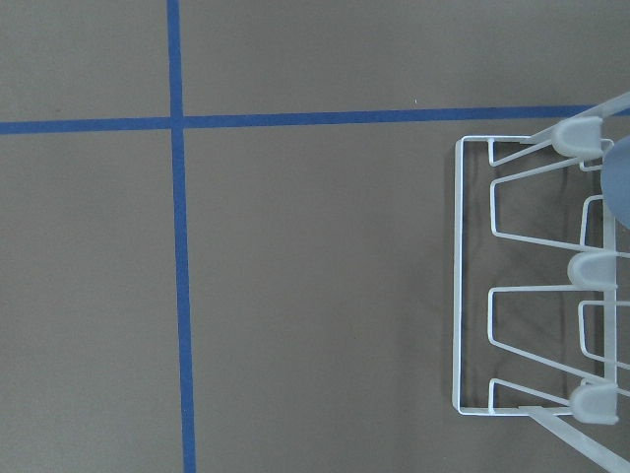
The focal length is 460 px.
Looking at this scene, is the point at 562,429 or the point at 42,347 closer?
the point at 562,429

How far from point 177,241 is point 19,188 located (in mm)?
140

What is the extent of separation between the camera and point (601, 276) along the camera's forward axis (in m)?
0.232

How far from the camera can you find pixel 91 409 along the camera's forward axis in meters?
0.382

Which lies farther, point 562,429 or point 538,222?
point 538,222

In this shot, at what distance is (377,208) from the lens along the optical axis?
39.0cm

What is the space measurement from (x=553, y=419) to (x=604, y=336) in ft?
0.290

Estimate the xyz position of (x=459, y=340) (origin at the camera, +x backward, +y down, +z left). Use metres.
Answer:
(-0.389, 0.087, -0.123)

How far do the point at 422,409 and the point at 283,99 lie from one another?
0.290 m

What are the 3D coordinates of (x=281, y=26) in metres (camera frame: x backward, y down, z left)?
(-0.389, -0.181, 0.029)

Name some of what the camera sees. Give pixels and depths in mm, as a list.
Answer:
- holder [472,296]: 391 mm

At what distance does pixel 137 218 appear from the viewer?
384 mm

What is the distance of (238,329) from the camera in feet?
1.264

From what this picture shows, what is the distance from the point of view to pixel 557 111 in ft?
1.296

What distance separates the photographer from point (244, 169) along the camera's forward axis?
38.7cm

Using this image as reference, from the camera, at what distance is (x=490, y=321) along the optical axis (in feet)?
1.274

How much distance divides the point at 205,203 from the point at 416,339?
0.214 m
